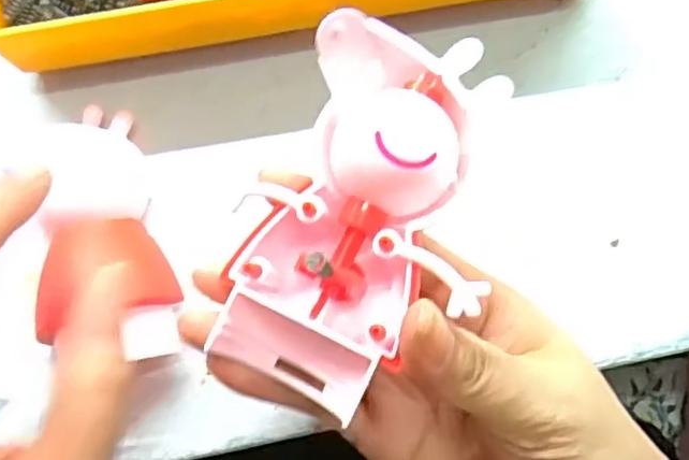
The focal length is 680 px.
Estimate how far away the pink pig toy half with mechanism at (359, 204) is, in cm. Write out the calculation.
Opposite edges: (453, 45), (343, 429)
Actual size ≈ 11.0 cm
Apparent size = √((453 − 343)² + (429 − 45)²) = 399 px
Distance = focal length × actual size / apparent size = 680 × 11.0 / 399 = 18.7 cm
